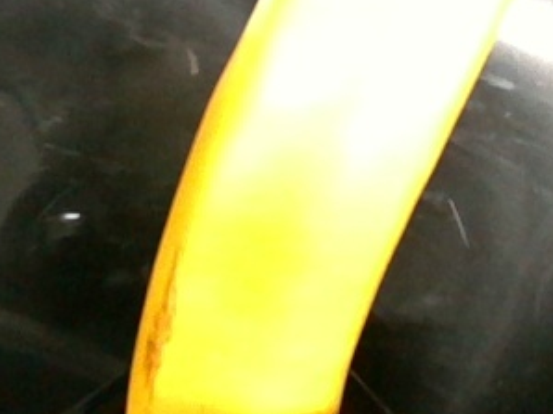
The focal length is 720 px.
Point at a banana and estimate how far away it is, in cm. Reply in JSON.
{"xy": [368, 38], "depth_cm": 10.3}
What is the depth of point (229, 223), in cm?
10.7
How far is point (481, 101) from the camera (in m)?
0.15
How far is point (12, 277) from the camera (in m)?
0.16
